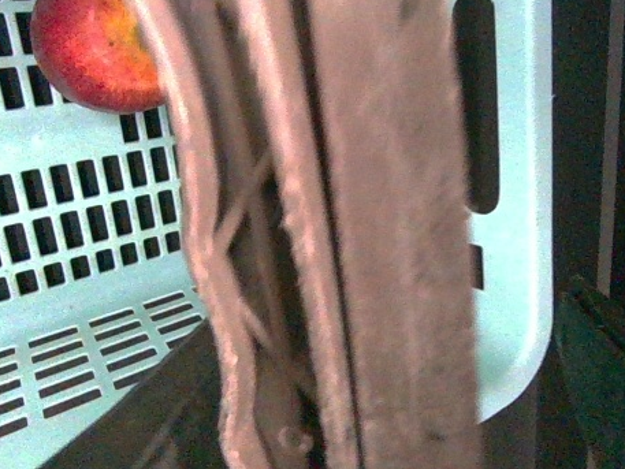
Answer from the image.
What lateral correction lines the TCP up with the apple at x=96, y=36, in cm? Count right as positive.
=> -13.0
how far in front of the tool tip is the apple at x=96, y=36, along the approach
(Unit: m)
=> 0.167
